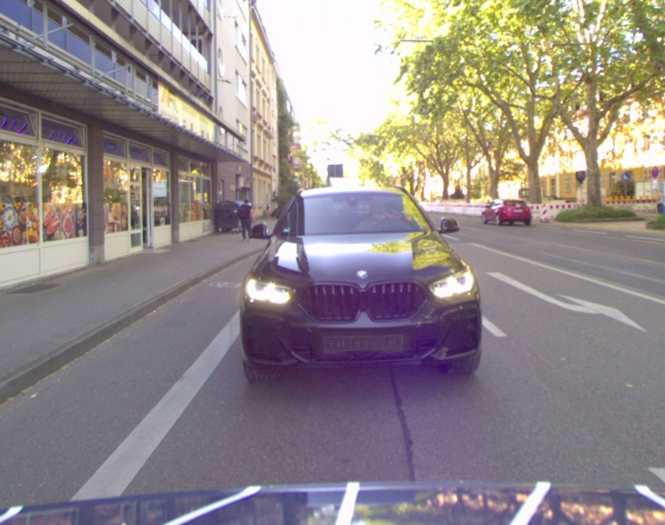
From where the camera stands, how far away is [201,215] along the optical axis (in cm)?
2250

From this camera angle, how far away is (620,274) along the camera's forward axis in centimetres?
1115

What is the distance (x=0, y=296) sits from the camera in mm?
8971

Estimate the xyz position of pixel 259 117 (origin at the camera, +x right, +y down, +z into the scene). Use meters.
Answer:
(-4.98, -10.23, 38.70)

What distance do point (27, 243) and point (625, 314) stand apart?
9.43 m

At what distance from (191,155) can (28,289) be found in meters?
11.5

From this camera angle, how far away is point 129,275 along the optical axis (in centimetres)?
1178

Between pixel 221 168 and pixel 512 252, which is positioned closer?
pixel 512 252

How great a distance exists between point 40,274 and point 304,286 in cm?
762

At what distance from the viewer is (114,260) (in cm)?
1359

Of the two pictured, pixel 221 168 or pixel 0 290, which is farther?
pixel 221 168

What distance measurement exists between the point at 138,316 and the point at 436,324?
5173 mm

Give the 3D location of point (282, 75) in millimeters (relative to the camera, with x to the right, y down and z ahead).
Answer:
(-4991, -19255, 56083)

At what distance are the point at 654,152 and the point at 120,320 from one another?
49689 mm

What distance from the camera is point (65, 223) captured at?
36.3 feet

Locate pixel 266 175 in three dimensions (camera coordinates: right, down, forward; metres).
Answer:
(-5.13, -7.07, 44.53)

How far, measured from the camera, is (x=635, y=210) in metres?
39.7

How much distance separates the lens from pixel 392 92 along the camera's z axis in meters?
69.1

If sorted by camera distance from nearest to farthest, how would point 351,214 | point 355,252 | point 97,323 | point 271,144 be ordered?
point 355,252 < point 351,214 < point 97,323 < point 271,144

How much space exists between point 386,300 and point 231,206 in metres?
21.0

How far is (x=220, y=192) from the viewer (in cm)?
2516

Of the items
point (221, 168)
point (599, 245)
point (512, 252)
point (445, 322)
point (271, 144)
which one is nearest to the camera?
point (445, 322)

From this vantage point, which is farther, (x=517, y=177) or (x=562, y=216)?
(x=517, y=177)
